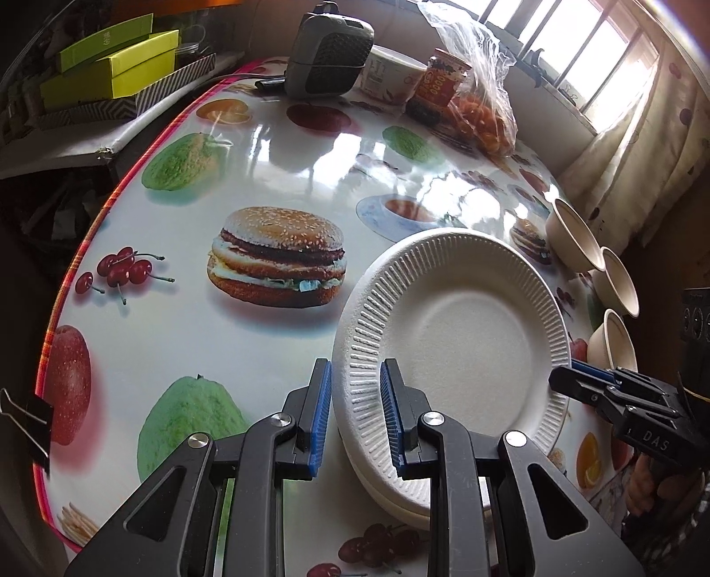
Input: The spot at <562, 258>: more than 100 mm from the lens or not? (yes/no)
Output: yes
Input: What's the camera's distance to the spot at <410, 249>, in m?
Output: 0.148
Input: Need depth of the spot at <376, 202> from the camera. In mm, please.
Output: 233
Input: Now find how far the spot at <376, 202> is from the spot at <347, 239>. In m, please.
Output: 0.056
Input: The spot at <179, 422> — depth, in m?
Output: 0.115
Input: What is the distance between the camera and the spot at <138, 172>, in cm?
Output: 17.4
